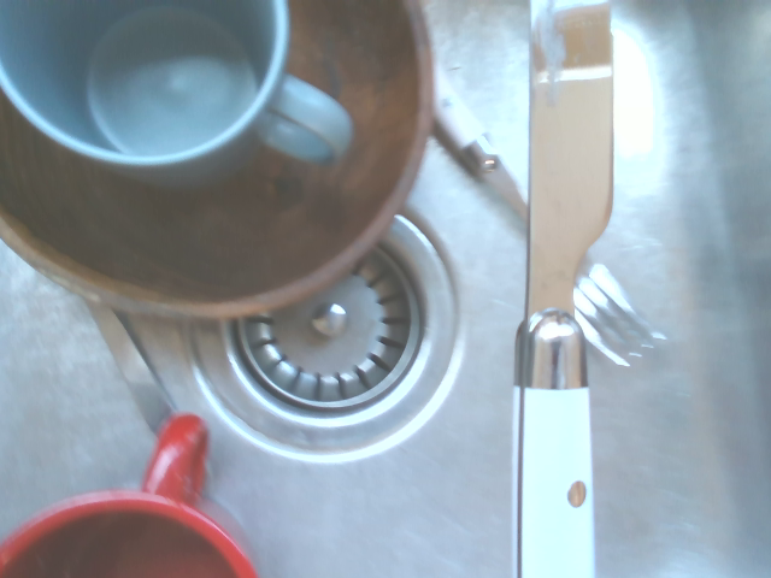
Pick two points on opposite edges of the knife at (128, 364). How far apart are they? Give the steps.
Real span ~ 1.2 cm
Endpoints: (119, 369), (145, 356)
Apparent span = sqrt((145 - 119)**2 + (369 - 356)**2) = 29 px
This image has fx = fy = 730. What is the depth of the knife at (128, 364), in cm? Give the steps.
Depth = focal length * real span / apparent span = 730 * 1.2 / 29 = 30.2 cm
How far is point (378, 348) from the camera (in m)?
0.329
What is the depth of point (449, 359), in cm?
32.0
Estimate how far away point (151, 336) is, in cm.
30.5
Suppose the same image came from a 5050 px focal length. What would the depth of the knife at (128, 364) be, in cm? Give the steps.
Depth = focal length * real span / apparent span = 5050 * 1.2 / 29 = 209.0 cm
